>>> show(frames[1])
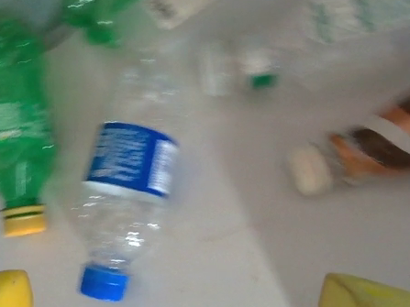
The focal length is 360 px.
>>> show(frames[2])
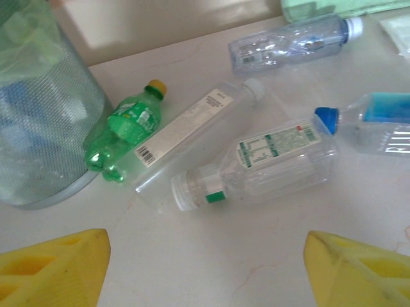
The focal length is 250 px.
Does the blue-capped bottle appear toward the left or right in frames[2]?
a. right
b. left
a. right
